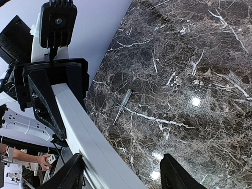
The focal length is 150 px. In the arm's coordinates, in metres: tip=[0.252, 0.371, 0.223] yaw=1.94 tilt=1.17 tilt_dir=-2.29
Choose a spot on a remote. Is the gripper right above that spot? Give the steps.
Remote: pixel (81, 130)
Where the gripper would land: (122, 161)
Offset right in the image ≈ -0.015 m
Offset up in the image ≈ 0.022 m
Image right, in the arm's axes = (cos(yaw), sin(yaw)) = (cos(1.94), sin(1.94)) = (-0.361, 0.933)
Image up, in the arm's axes = (-sin(yaw), cos(yaw)) = (-0.933, -0.361)
Move = offset right · image right + offset up · image up = -0.015 · (-0.361, 0.933) + 0.022 · (-0.933, -0.361) = (-0.015, -0.022) m
Target = tip + move = (0.252, 0.371) + (-0.015, -0.022) = (0.237, 0.349) m
Length of the move = √((-0.015)² + (-0.022)²) = 0.027 m
Lined up (within 0.02 m)? 0.027 ≥ 0.02, so no
